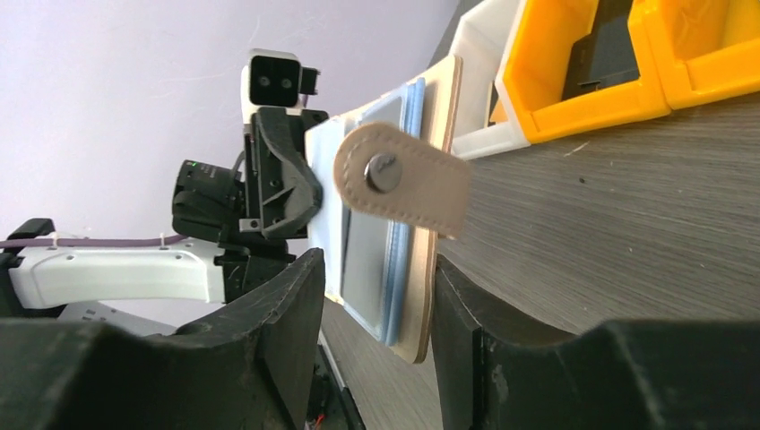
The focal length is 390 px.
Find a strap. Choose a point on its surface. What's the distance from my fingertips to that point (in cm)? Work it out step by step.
Where the fingertips would meet: pixel (374, 260), depth ≈ 14.9 cm
Strap: pixel (418, 196), depth ≈ 11.2 cm
Forward = object depth − fingertip depth = 11.2 − 14.9 = -3.7 cm
Right of the fingertips ≈ 1.3 cm
Down from the fingertips ≈ -2.2 cm
Straight-line distance = √(forward² + right² + down²) = √((-3.7)² + 1.3² + (-2.2)²) = 4.5 cm
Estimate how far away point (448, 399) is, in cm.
9.6
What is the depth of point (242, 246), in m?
0.376
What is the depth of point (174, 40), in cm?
63.9
